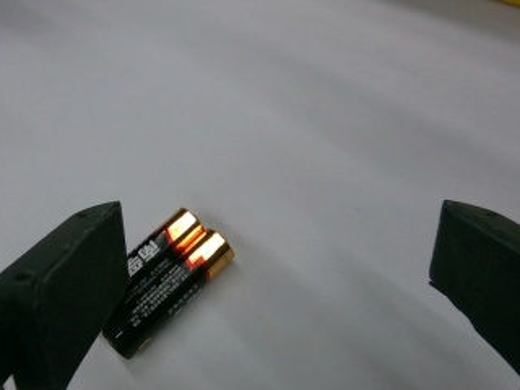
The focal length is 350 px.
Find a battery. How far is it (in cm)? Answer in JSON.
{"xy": [155, 303], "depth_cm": 11.8}
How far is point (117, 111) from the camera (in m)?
0.183
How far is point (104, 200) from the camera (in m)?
0.153
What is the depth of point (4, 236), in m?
0.148
